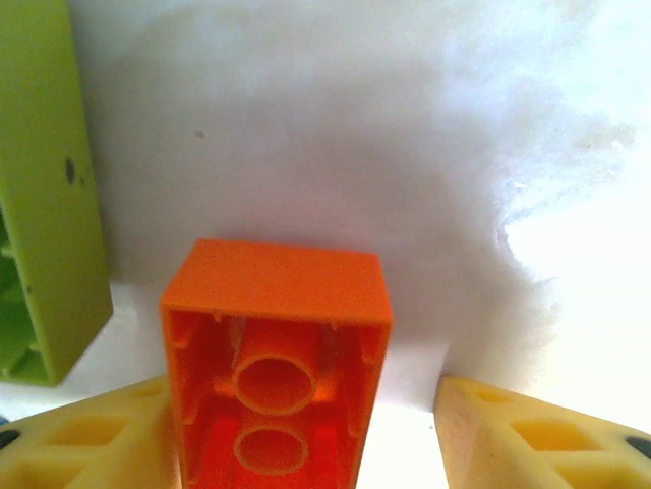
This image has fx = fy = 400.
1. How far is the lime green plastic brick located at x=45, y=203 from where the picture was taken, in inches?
2.1 in.
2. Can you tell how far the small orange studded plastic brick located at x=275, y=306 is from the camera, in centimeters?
I'd estimate 5.7 cm.
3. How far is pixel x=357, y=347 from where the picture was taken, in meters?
Roughly 0.066 m.
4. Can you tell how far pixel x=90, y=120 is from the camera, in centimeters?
Estimated at 6.4 cm.
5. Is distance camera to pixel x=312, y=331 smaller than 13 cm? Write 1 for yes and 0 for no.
1
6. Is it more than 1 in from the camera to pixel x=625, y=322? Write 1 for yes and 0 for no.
1
